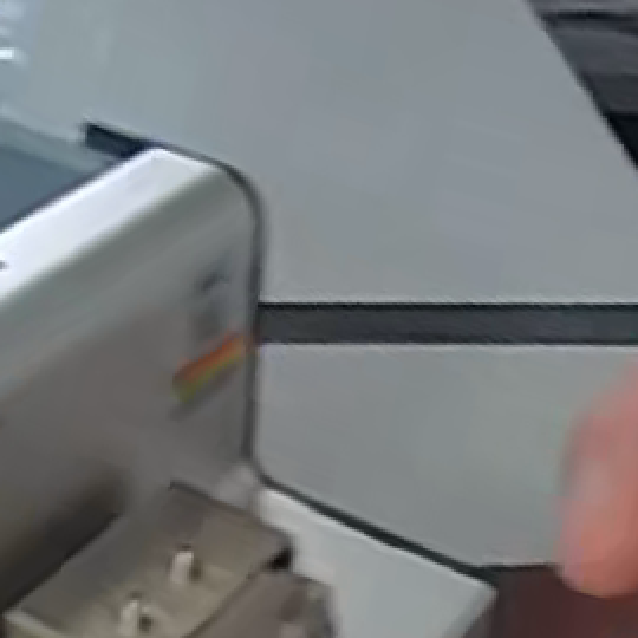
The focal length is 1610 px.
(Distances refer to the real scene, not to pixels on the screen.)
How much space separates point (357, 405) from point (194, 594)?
0.231 metres

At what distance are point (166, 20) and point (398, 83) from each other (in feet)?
0.454

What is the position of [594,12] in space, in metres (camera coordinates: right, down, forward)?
(0.197, -0.219, 1.172)

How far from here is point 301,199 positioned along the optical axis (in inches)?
39.90

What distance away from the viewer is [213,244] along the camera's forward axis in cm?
28.6

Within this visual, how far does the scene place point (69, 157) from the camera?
0.307 metres

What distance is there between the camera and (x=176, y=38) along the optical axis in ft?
3.075

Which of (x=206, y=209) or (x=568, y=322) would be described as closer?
(x=206, y=209)

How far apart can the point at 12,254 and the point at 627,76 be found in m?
0.995

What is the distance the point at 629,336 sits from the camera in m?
0.542

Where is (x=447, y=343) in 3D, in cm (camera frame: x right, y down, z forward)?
(4.2, 0.8, 52.6)

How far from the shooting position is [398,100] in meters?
0.950

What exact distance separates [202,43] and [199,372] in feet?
2.228

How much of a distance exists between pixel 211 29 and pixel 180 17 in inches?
0.77

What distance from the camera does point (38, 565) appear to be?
28.0 centimetres

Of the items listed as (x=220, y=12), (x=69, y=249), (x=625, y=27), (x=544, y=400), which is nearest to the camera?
(x=69, y=249)

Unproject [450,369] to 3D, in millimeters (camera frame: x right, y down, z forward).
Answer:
(42, 16, 515)

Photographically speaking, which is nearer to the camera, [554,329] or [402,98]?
[554,329]

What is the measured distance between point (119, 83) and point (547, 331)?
487 millimetres

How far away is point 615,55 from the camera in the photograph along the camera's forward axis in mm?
1192

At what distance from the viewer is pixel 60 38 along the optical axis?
0.936 meters

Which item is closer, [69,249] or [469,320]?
[69,249]

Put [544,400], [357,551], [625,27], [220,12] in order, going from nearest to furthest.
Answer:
[357,551]
[544,400]
[220,12]
[625,27]
